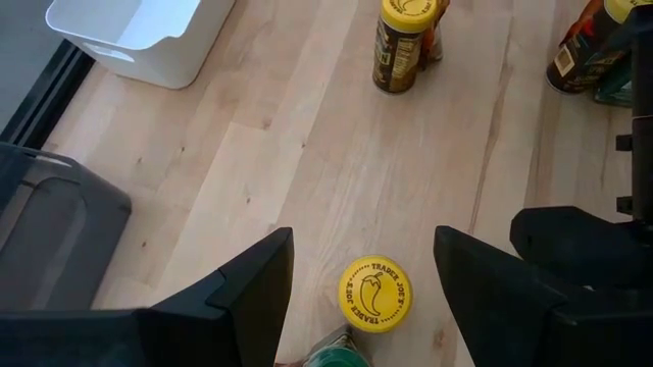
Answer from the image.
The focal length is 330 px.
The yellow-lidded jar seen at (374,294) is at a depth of 21.3 cm.
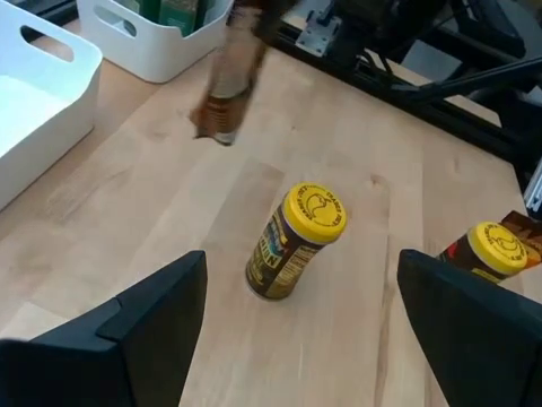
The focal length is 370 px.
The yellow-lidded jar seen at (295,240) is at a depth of 26.3 cm.
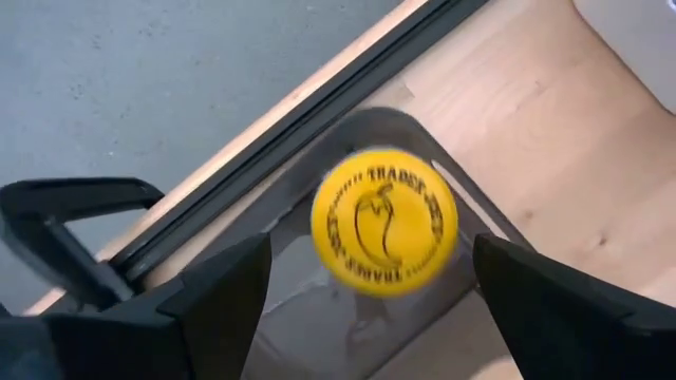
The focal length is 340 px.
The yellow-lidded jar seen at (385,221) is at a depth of 10.8 cm.
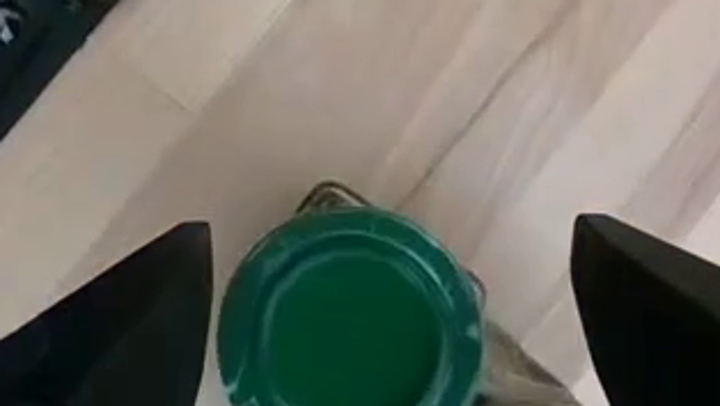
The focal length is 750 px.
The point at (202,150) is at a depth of 22.8 cm.
